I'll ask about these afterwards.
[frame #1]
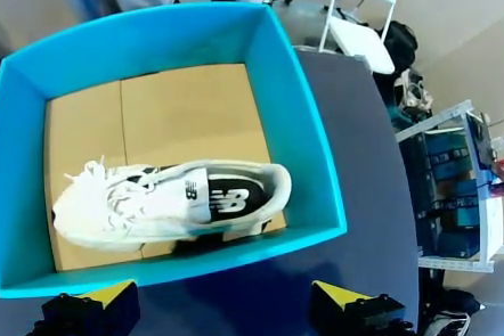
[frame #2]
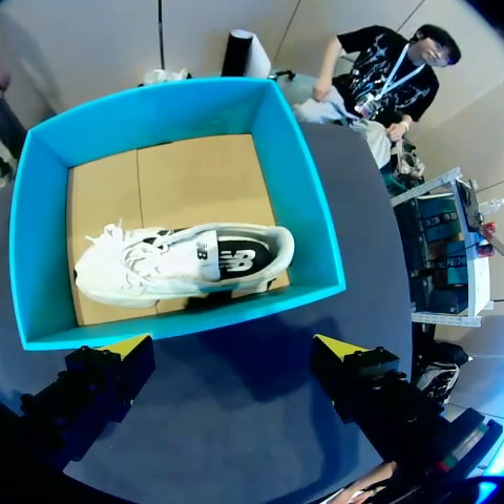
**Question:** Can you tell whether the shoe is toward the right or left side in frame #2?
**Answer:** Left

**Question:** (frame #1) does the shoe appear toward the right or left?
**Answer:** Left

